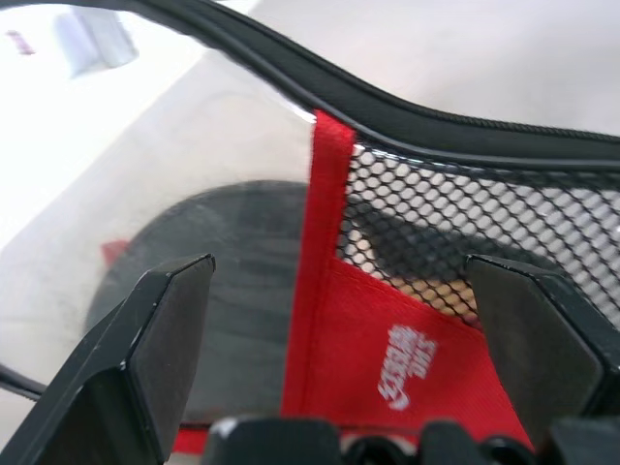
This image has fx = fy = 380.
the point at (149, 415)/the point at (222, 239) closer to camera	point at (149, 415)
depth gap the point at (51, 213) vs the point at (93, 342) (cm)	29.2
d(the point at (51, 213), the point at (149, 415)) (cm)	36.7
the point at (41, 260) camera range (cm)	31.5
farther from viewpoint the point at (127, 370) vs the point at (84, 239)	point at (84, 239)
measured distance the point at (127, 370) to the point at (93, 342) (cm)	0.9
